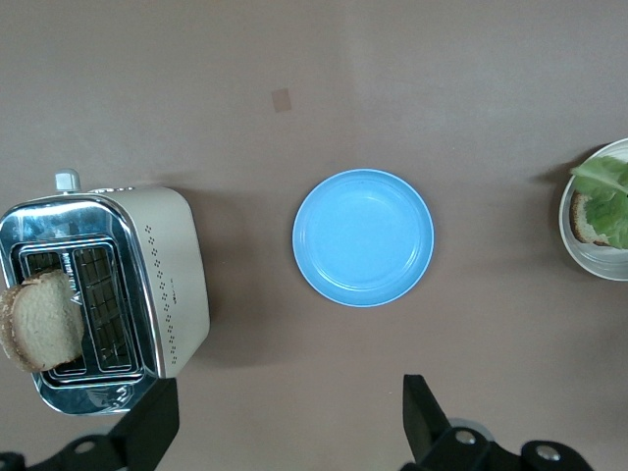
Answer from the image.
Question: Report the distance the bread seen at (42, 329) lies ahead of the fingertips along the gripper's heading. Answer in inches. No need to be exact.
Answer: Looks like 9 inches.

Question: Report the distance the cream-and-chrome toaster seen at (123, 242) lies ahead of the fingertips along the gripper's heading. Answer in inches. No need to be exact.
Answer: Looks like 9 inches.

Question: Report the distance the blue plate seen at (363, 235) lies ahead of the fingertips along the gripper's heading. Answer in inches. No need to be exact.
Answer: Looks like 15 inches.

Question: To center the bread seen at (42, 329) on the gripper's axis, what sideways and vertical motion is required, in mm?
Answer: The alignment correction needed for the bread seen at (42, 329) in the gripper's own frame is 272 millimeters left and 49 millimeters down.

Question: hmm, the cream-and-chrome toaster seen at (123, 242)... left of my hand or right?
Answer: Confirmed: left.

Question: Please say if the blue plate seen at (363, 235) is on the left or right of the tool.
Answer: Right for the blue plate seen at (363, 235).

